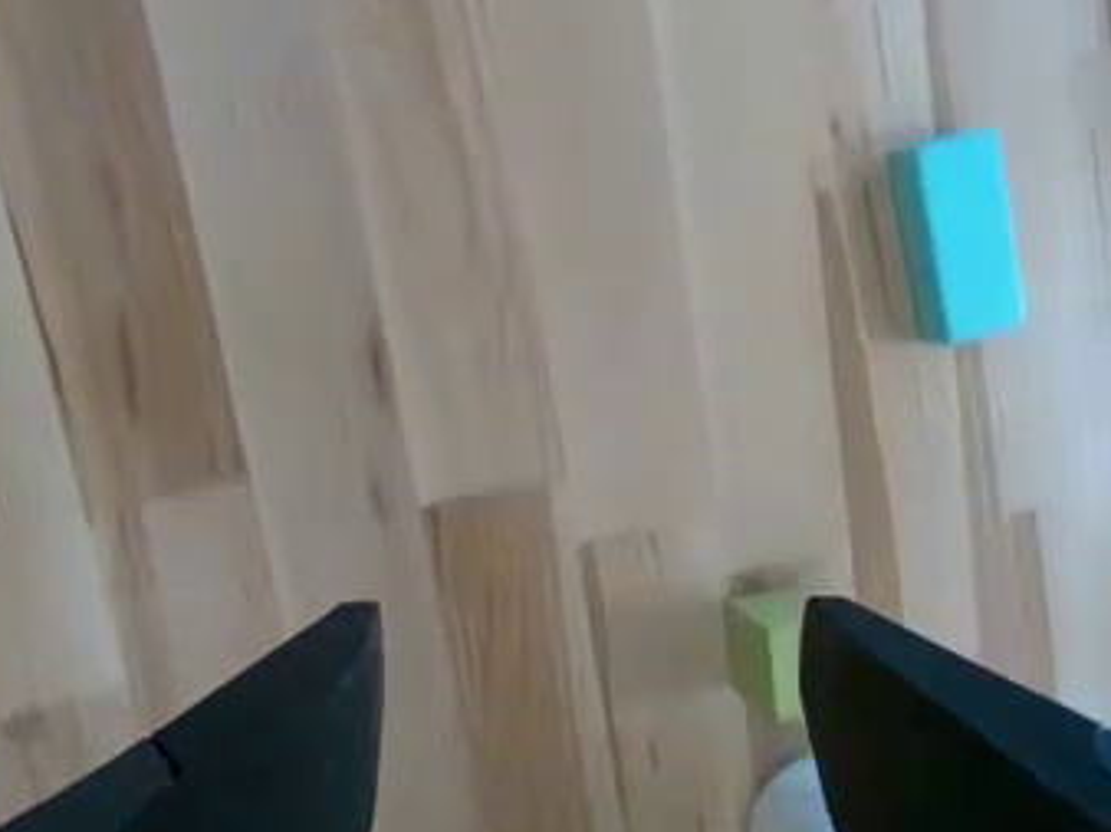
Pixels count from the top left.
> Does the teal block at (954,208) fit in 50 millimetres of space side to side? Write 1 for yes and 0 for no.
1
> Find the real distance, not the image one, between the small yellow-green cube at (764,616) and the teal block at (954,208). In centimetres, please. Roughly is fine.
14 centimetres
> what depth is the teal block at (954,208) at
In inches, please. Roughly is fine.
13 inches
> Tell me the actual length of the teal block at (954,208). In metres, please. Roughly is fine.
0.06 metres
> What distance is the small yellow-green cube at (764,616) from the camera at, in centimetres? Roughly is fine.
33 centimetres
